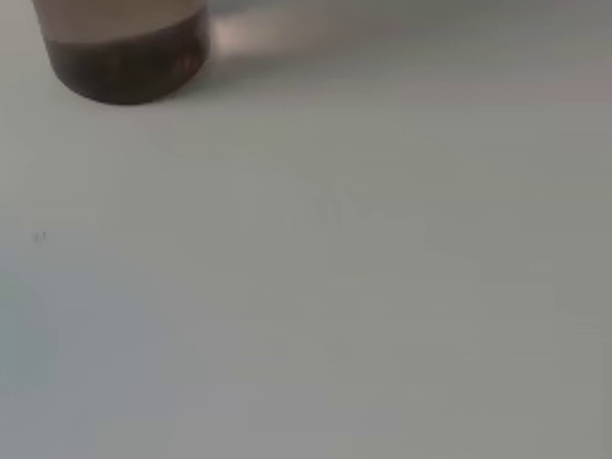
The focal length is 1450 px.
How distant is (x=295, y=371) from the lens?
1.483 ft

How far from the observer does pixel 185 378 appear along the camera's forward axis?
0.452 metres

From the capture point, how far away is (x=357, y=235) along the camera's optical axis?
0.487 meters

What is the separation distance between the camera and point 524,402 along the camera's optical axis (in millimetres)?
442

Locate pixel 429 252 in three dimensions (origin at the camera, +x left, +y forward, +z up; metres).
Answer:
(-0.041, 0.481, -0.007)

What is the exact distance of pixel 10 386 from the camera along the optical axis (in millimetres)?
453

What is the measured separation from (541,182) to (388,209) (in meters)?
0.053

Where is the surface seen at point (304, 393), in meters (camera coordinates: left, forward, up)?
(0.000, 0.447, -0.050)

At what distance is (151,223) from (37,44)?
0.108 m

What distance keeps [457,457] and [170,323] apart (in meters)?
0.101

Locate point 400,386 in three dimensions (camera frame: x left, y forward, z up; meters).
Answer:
(-0.029, 0.447, -0.048)

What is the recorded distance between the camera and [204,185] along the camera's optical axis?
505 mm

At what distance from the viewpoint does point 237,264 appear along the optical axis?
1.579 ft

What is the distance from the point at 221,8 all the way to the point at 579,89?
0.141 metres

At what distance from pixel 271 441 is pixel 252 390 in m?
0.019

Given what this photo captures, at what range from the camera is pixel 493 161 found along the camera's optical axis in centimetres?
50.7

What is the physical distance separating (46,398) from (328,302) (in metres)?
0.094

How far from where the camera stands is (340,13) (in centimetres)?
56.2
